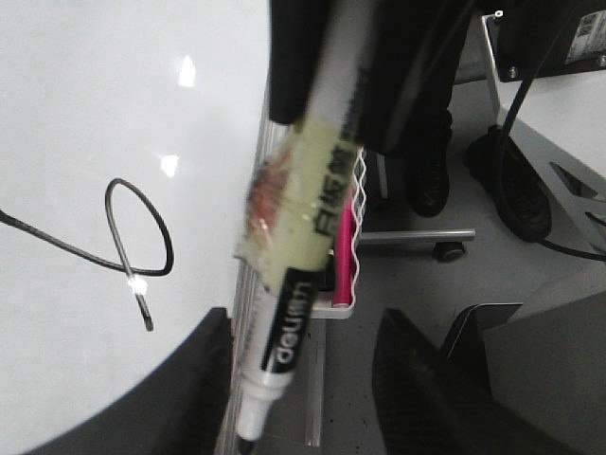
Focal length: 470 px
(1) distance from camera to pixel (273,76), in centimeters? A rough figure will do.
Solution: Approximately 11 cm
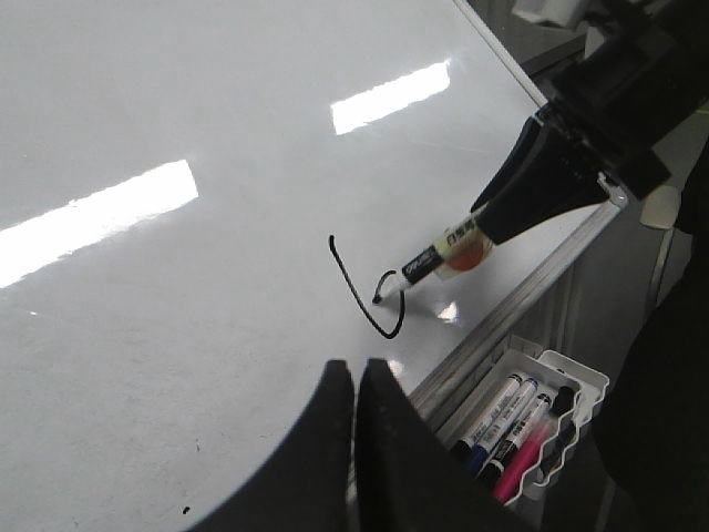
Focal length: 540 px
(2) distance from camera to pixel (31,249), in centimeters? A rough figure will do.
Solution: Approximately 28 cm
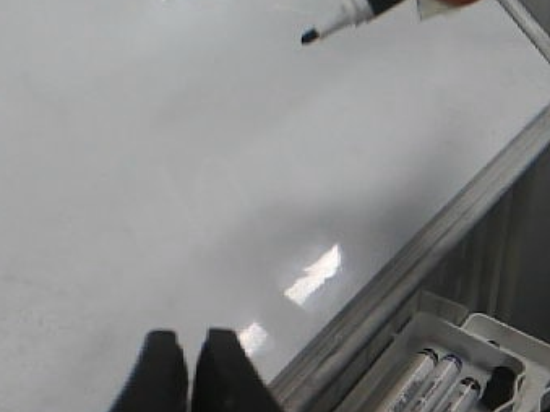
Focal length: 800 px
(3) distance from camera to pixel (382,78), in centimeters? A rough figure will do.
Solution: Approximately 51 cm
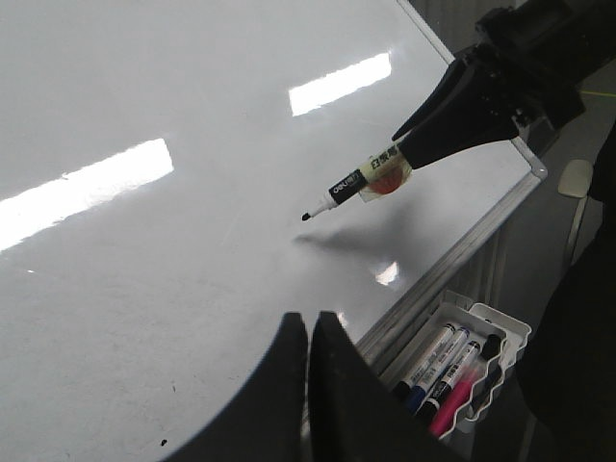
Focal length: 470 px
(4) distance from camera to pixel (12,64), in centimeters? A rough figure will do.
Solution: Approximately 31 cm
